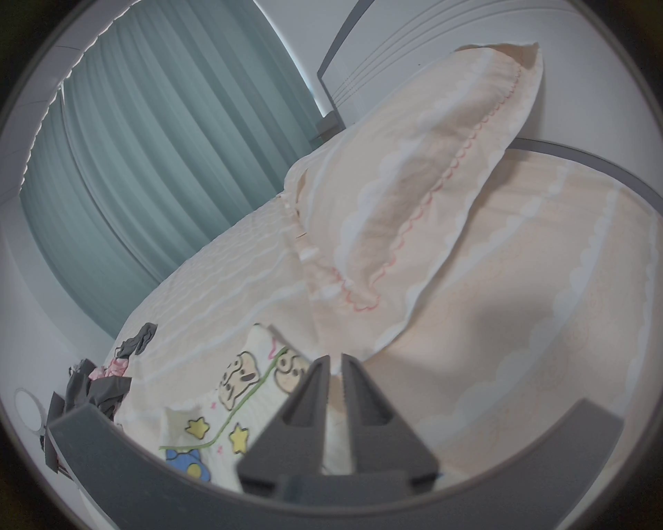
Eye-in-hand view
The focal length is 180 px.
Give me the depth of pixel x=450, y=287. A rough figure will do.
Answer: About 11 centimeters.
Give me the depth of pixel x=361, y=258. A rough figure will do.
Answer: About 13 centimeters.
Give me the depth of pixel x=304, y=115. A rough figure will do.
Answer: About 97 centimeters.
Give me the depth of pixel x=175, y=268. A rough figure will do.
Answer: About 111 centimeters.
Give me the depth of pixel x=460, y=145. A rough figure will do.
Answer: About 12 centimeters.
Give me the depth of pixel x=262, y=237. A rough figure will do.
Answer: About 37 centimeters.
